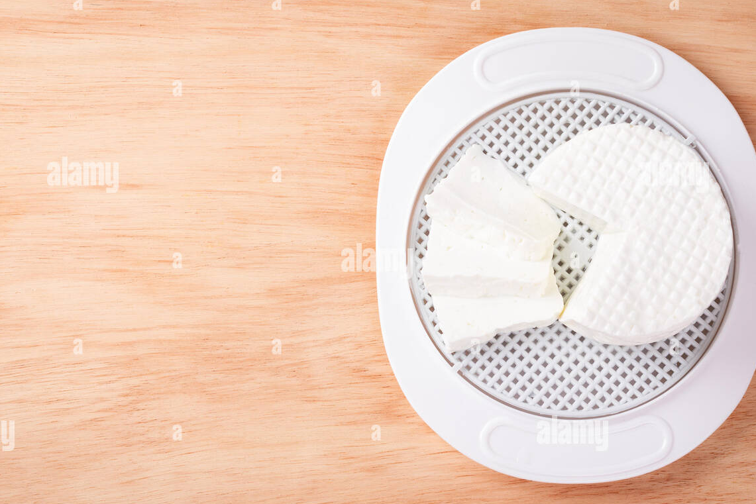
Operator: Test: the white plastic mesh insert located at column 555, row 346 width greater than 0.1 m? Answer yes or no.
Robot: yes
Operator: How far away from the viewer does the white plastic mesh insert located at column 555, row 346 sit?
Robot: 35.8 cm
